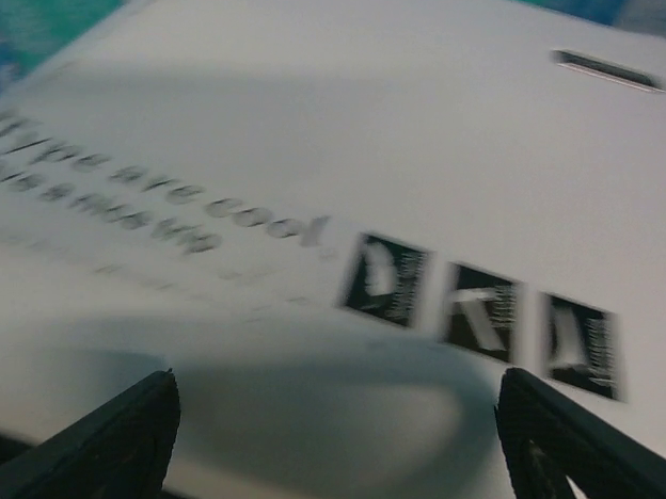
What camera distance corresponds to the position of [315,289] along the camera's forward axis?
113mm

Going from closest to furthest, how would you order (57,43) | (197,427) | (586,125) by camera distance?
1. (197,427)
2. (586,125)
3. (57,43)

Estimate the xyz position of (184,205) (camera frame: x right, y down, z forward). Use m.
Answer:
(-0.044, -0.013, 0.124)

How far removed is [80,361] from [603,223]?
164mm

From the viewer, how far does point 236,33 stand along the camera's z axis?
0.18 metres

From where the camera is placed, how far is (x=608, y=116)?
0.612 ft

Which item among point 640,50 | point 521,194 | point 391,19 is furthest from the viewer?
point 640,50

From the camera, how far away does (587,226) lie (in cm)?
14.3

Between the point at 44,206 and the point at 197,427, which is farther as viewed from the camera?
the point at 44,206

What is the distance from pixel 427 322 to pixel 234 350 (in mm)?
51

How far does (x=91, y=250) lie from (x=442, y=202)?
10.6cm

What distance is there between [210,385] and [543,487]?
0.236ft

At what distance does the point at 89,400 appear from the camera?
0.09 meters

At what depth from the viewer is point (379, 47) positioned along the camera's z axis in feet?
0.63

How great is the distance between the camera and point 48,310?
0.329 feet

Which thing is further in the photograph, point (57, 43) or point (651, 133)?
point (57, 43)

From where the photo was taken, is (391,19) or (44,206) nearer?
(44,206)

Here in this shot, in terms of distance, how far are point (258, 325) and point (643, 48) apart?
0.27m

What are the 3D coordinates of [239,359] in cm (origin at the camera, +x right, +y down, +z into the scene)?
(-2.2, 2.6, 10.0)

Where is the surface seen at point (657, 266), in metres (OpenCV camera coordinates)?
(0.108, 0.006, 0.136)

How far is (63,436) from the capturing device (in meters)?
0.07

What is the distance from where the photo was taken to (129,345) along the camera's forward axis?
98mm

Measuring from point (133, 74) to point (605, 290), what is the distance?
0.18m
